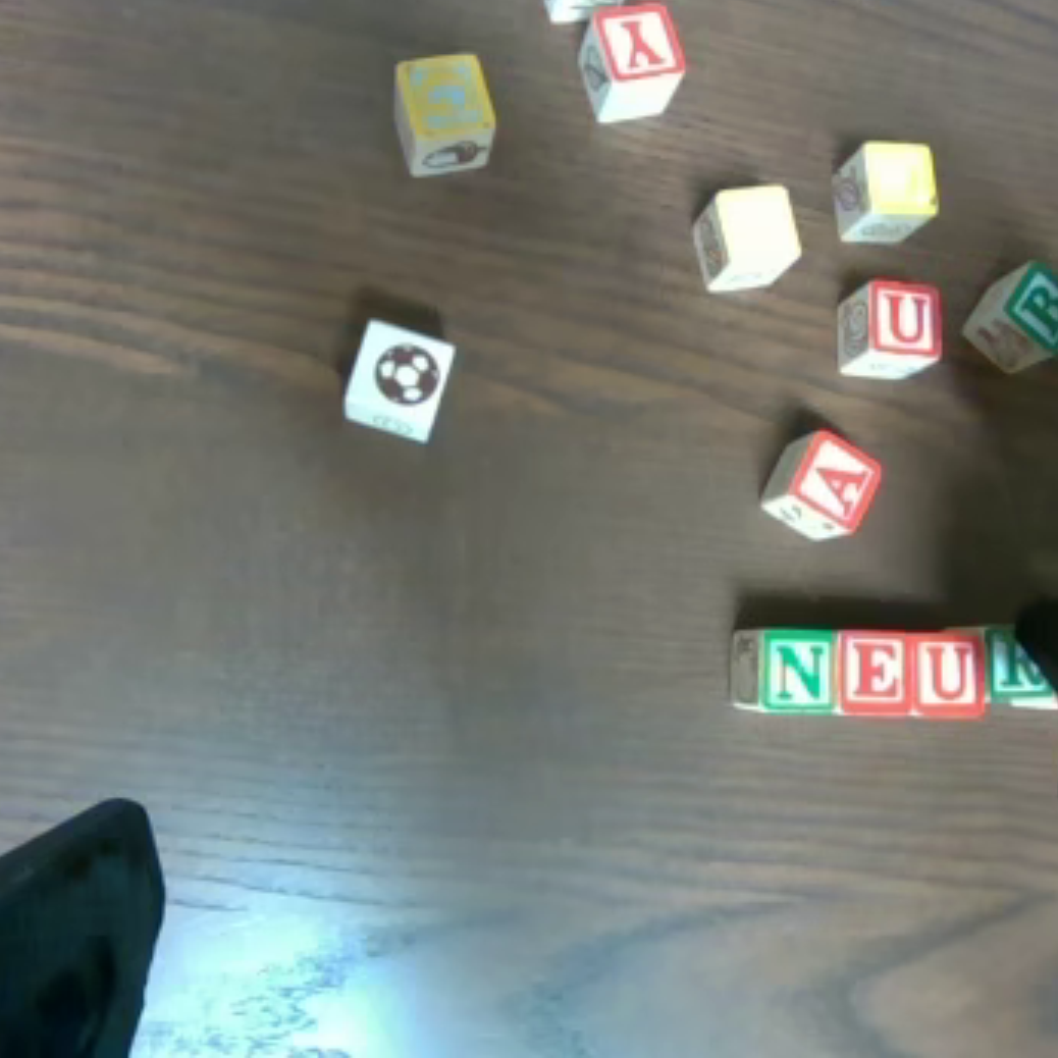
1. Judging by the image, how wide do you think the yellow-faced cube at (444,111) is in centimeters?
roughly 3.3 centimeters
2. Range to the red-faced cube at (894,310) in centimeters?
roughly 38.9 centimeters
3. What distance is there between the yellow-faced cube at (444,111) and the red-faced cube at (894,310) in centimeters?
roughly 18.5 centimeters
4. For this image, determine the depth of the yellow-faced cube at (444,111). (Unit: centimeters)
roughly 35.6 centimeters
